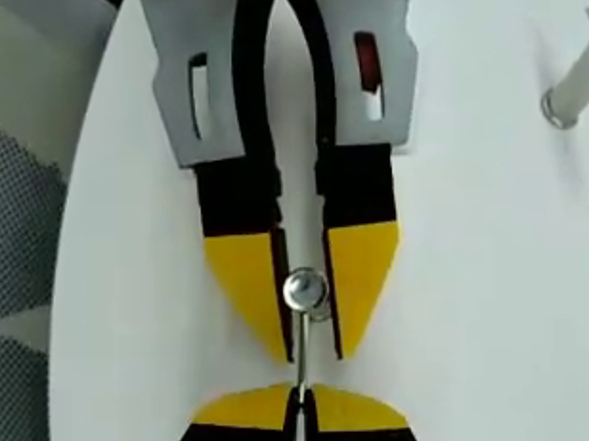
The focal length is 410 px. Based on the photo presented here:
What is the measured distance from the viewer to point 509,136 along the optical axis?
191 millimetres

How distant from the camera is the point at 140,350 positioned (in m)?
0.177

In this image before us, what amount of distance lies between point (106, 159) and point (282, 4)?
143 millimetres

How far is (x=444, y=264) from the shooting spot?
0.177 m

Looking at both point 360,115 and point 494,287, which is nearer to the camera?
point 360,115

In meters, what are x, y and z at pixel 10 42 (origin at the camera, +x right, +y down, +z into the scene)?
(-0.176, -0.109, 0.188)

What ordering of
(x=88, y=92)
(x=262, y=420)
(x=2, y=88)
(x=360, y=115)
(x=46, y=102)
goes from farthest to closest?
1. (x=88, y=92)
2. (x=46, y=102)
3. (x=2, y=88)
4. (x=360, y=115)
5. (x=262, y=420)

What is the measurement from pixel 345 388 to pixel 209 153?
0.381 ft

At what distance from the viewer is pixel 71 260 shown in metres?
0.193

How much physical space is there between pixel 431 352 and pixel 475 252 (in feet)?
0.166

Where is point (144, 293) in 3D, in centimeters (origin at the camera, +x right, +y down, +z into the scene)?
(-7.3, 3.6, 18.5)

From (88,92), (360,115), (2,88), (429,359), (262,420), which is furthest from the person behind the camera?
(88,92)

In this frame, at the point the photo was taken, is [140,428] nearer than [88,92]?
Yes

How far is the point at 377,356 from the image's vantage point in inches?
6.63

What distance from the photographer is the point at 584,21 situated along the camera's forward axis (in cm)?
21.0

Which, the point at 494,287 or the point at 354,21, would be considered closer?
the point at 354,21

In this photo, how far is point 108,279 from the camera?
0.619 ft

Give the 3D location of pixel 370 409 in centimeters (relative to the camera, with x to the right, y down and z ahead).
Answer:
(1.9, 4.8, 9.4)

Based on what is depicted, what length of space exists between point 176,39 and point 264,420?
0.105 meters

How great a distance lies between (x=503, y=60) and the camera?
0.205m

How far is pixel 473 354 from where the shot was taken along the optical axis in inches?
6.45

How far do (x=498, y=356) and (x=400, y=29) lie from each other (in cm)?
14.5

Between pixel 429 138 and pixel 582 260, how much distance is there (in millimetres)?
104
